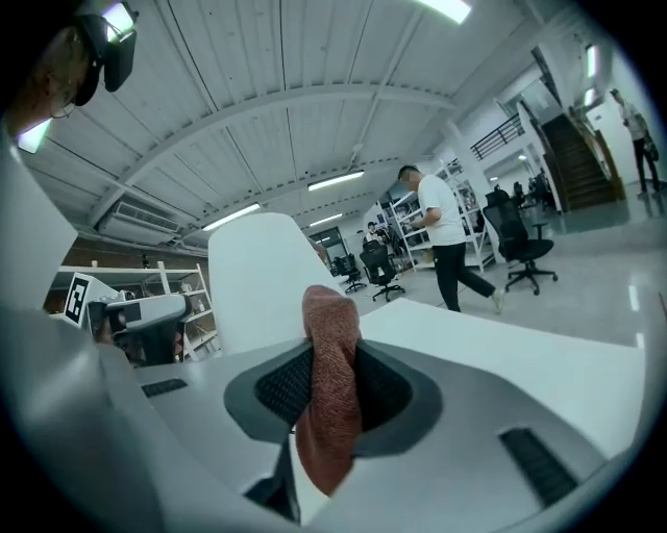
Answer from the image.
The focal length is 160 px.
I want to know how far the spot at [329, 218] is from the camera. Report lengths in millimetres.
5158 millimetres

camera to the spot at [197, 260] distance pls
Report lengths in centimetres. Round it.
367 centimetres

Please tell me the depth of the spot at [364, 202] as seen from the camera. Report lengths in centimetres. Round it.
525 centimetres

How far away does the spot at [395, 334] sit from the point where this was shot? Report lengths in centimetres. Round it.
46 centimetres

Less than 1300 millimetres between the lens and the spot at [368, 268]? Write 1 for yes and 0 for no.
0

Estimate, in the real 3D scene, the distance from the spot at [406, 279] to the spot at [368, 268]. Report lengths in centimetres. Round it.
134 centimetres

